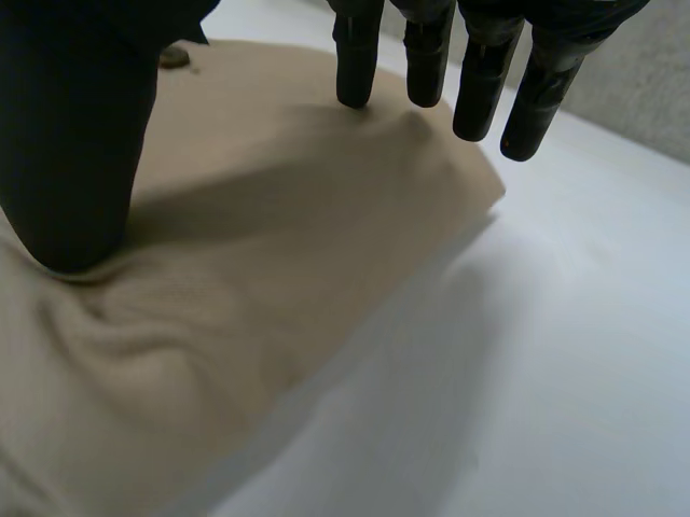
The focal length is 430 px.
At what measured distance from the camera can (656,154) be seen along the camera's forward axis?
480 mm

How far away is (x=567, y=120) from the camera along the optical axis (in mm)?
506

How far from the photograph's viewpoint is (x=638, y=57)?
48.0 centimetres

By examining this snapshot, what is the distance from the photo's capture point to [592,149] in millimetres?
450

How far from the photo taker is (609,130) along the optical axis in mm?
510

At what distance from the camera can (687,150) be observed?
475 millimetres

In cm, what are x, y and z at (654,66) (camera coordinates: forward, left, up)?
(47.3, -35.2, 21.2)

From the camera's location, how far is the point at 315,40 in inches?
20.99

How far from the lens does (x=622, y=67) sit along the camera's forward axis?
0.492 metres

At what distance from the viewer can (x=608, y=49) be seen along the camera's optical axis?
496 mm
